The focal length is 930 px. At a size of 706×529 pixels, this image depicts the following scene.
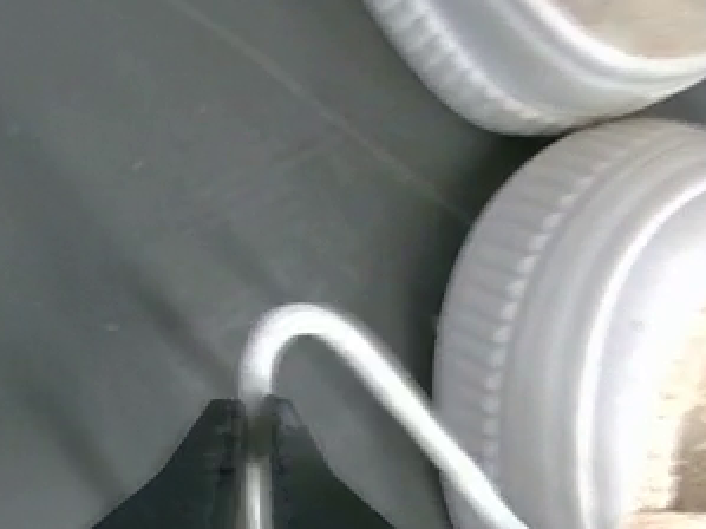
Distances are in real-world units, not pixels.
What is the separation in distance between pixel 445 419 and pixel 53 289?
90mm

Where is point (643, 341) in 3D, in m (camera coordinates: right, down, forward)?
(0.054, 0.015, 0.181)

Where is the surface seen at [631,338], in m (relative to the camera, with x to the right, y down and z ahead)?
(0.052, 0.014, 0.181)

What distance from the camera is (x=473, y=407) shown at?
0.658ft

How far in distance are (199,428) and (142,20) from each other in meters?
0.10

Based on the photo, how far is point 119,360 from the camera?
0.630 feet

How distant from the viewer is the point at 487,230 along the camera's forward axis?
203mm

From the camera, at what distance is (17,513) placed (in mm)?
184

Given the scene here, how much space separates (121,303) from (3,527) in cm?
5.3

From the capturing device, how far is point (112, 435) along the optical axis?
0.19 meters

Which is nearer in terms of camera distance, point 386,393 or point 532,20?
point 532,20

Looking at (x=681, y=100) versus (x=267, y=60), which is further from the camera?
(x=681, y=100)

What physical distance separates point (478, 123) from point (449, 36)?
3.0 centimetres

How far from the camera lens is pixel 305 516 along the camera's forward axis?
0.314ft

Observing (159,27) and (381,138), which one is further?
(381,138)

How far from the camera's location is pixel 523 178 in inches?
8.08

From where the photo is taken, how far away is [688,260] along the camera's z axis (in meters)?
0.18
